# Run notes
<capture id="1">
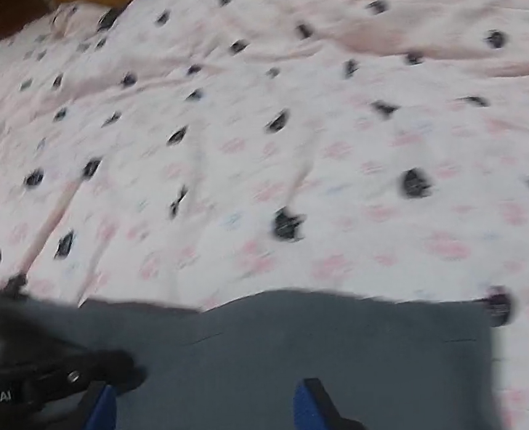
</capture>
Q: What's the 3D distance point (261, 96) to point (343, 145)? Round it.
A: 16 cm
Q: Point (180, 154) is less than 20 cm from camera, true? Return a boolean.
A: false
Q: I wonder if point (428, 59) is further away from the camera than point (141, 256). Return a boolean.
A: true
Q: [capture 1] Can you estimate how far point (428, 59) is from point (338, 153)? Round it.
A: 27 cm
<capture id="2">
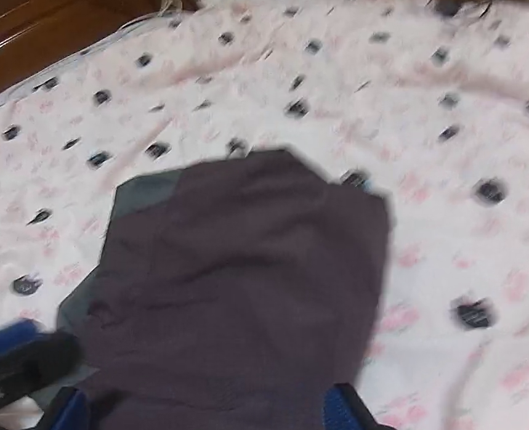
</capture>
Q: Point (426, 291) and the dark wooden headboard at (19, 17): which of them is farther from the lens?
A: the dark wooden headboard at (19, 17)
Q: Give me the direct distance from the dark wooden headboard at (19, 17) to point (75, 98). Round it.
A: 49 cm
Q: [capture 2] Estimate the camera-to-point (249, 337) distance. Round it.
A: 18 cm
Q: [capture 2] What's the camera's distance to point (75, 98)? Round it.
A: 60 cm
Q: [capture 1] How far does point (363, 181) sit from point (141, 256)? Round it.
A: 20 cm
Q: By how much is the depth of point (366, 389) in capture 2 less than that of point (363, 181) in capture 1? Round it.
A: 12 cm
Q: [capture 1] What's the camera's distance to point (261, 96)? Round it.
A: 48 cm
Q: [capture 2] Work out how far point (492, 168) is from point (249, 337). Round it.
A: 34 cm
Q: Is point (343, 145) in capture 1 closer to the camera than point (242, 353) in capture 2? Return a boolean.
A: false
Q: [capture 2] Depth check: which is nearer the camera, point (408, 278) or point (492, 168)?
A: point (408, 278)
